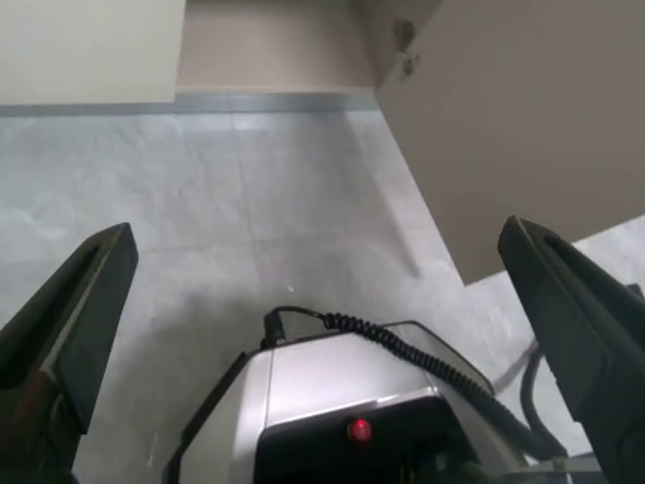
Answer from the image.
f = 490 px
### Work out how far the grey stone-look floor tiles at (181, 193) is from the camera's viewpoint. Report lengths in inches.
Approximately 33.3 inches

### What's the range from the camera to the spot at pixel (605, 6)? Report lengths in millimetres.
Approximately 552 millimetres

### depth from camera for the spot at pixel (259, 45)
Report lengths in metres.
Approximately 0.845 metres

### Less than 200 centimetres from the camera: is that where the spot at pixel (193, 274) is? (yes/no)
Yes

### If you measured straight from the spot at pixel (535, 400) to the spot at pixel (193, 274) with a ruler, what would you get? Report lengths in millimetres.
Approximately 694 millimetres

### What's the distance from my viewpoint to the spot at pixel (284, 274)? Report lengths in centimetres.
Approximately 86.5 centimetres

